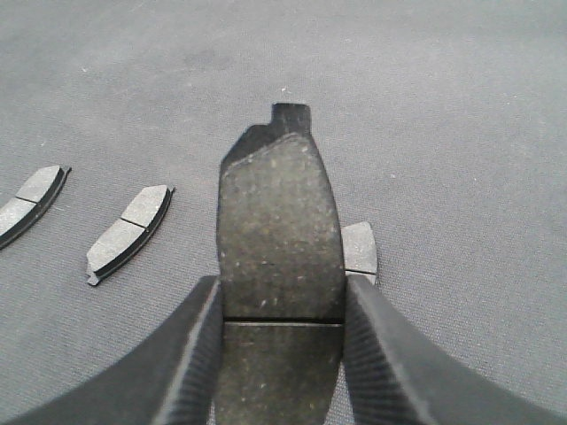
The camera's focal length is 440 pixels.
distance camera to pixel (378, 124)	46.5 centimetres.
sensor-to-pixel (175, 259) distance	38.4 centimetres.
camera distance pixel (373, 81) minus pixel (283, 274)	39.9 centimetres.
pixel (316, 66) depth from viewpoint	54.4 centimetres.
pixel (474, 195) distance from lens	39.2 centimetres.
